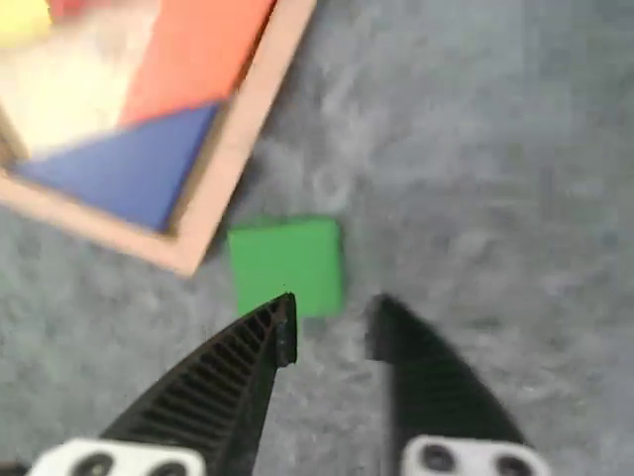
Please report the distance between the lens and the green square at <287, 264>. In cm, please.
around 15 cm
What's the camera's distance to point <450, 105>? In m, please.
around 0.14 m
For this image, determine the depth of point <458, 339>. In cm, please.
around 17 cm
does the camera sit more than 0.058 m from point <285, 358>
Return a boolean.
true
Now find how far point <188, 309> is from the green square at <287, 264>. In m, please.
around 0.04 m
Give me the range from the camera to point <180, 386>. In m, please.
around 0.09 m
